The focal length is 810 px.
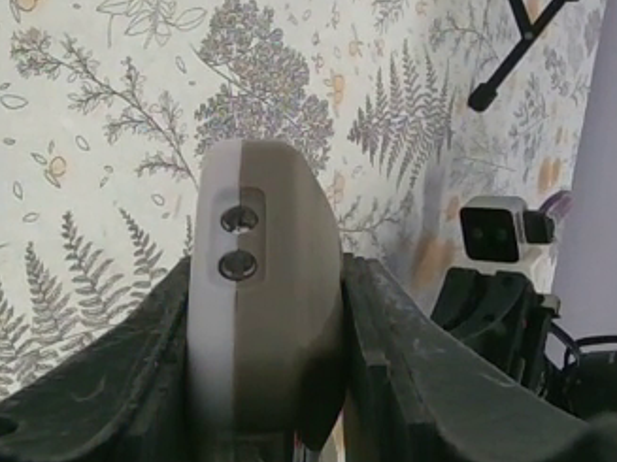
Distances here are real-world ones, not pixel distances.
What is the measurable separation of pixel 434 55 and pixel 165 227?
28.2 cm

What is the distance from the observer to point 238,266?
0.370 ft

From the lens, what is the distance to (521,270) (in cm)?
58.0

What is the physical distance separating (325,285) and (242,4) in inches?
11.11

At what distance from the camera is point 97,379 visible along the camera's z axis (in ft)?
0.291

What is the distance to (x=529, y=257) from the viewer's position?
57.4 cm

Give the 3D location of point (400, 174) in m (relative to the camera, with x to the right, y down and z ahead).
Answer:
(0.062, -0.039, 0.550)

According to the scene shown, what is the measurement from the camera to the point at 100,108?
313 millimetres

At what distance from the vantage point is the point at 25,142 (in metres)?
0.287

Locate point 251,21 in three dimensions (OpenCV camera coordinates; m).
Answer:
(-0.027, -0.101, 0.384)

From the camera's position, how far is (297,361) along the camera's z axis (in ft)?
0.352

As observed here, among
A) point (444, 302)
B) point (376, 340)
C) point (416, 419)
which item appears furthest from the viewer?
point (444, 302)

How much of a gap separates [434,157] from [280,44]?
0.723 ft

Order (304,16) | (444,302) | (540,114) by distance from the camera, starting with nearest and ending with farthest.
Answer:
(304,16)
(444,302)
(540,114)

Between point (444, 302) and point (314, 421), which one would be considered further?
point (444, 302)

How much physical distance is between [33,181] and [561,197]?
684mm

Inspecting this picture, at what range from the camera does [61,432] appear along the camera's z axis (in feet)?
0.238

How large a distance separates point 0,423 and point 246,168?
5.5 centimetres

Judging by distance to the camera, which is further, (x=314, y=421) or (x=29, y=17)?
(x=29, y=17)

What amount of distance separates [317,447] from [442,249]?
0.525 m

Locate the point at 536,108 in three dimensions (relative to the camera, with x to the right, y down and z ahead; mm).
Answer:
(219, -118, 776)

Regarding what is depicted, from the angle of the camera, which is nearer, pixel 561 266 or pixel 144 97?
pixel 144 97

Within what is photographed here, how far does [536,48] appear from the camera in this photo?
74.5 cm
